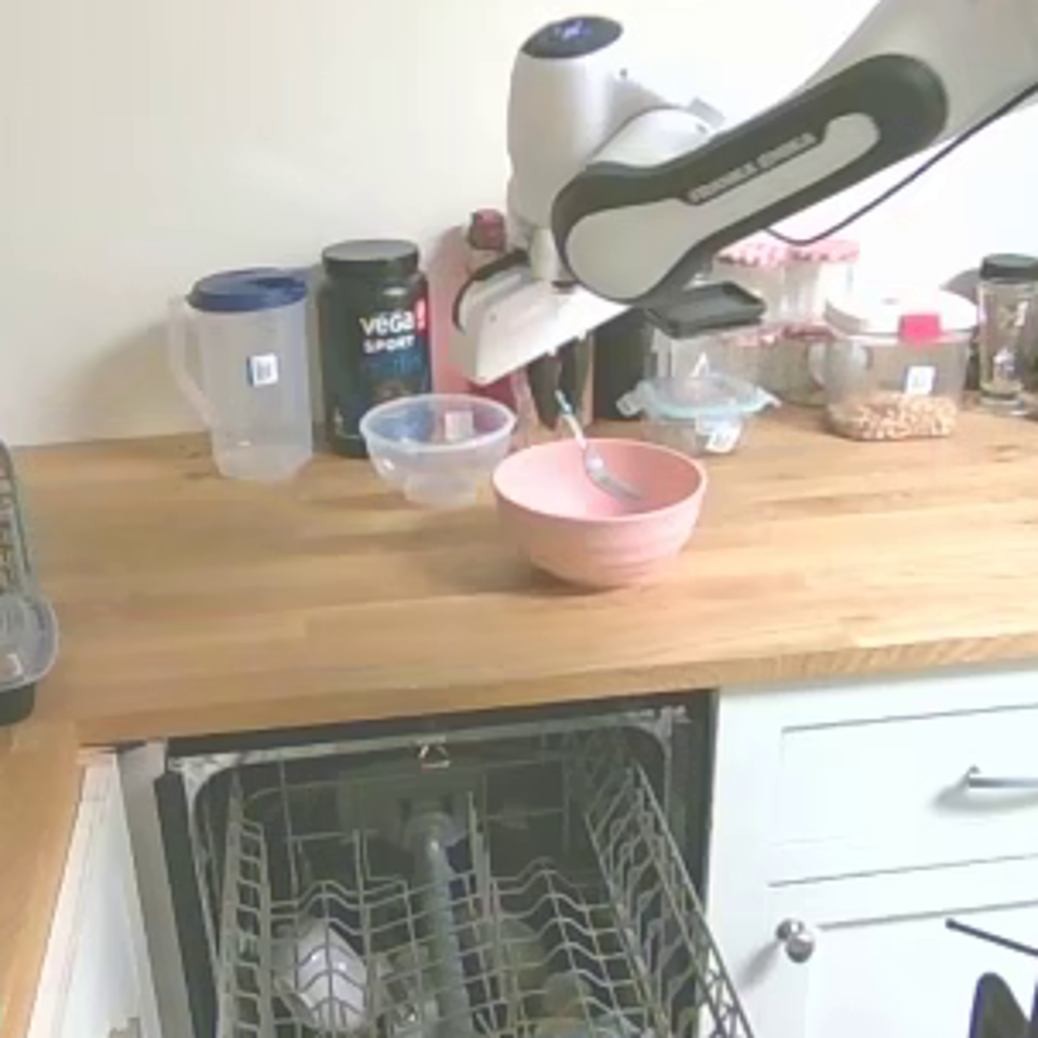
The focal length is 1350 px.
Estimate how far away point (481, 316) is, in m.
0.997
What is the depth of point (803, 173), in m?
0.775
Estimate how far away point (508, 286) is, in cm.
100.7
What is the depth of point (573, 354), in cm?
109.7
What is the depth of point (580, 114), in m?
0.905
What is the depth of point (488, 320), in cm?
99.9
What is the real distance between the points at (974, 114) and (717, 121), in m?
0.179
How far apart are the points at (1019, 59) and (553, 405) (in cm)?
47.3
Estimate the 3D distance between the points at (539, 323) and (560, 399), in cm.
10.3
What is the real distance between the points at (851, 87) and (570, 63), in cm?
20.7
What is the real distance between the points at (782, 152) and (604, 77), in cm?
16.6
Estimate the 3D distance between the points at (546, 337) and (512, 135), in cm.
17.1
